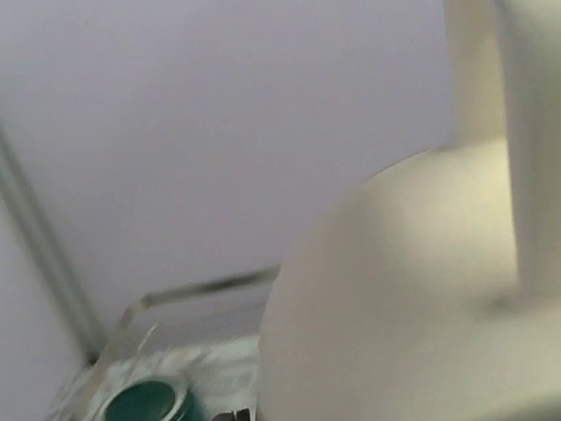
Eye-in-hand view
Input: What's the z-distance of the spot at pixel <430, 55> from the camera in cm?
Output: around 60.2 centimeters
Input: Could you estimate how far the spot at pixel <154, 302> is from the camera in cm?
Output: around 72.4 centimeters
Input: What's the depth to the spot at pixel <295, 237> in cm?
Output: around 68.6 centimeters
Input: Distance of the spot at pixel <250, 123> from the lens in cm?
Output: around 63.3 centimeters
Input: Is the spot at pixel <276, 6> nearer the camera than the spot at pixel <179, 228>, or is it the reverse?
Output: the spot at pixel <276, 6>
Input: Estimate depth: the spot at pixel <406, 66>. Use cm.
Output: around 60.7 centimeters
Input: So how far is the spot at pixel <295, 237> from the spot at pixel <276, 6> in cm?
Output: around 25.2 centimeters
